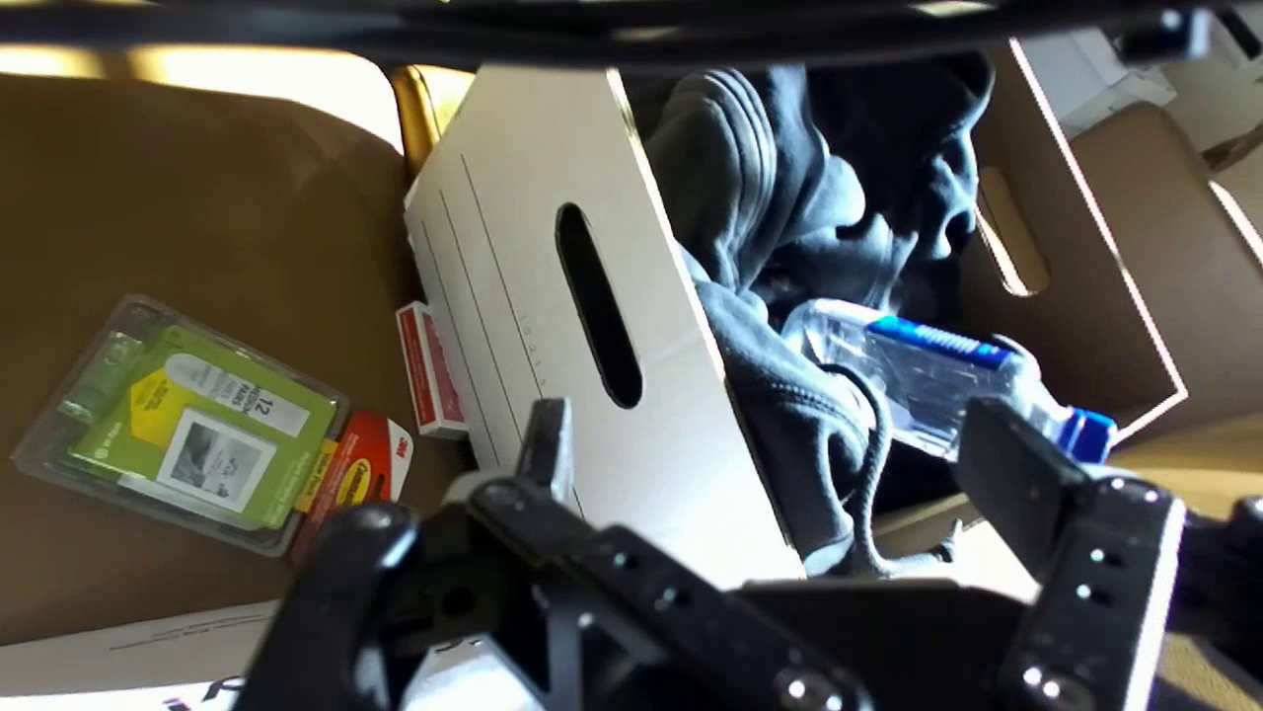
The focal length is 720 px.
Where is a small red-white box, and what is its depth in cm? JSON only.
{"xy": [436, 403], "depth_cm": 47.4}
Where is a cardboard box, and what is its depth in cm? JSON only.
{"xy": [537, 154], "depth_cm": 35.8}
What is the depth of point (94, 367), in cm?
34.6
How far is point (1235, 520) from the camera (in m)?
0.116
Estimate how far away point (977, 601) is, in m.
0.095
